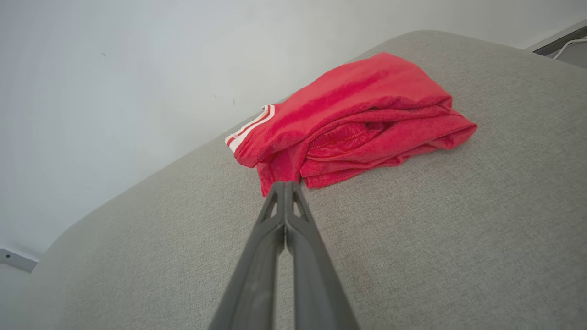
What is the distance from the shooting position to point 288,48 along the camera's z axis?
21.18 inches

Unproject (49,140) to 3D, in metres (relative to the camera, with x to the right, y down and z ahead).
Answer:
(-0.648, -0.065, 0.573)

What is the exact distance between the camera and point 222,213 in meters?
0.270

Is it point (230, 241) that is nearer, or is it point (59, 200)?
point (230, 241)

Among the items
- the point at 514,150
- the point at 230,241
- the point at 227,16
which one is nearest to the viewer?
the point at 514,150

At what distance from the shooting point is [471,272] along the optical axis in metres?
0.141

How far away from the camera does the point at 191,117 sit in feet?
1.969

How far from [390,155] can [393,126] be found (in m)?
0.026

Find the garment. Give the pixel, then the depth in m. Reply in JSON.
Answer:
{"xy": [357, 119], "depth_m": 0.198}

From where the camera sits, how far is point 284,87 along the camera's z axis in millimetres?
593

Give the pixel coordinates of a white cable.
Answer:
(567,44)

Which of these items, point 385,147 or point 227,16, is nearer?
point 385,147

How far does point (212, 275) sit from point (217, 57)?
1.574 feet

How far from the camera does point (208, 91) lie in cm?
56.8

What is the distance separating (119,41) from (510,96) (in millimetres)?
675

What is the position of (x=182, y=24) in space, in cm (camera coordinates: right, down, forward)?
(-23.6, -30.2, 47.4)

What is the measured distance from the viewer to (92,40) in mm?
462

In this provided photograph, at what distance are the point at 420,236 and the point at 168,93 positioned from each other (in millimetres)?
603

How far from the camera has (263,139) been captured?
8.36 inches
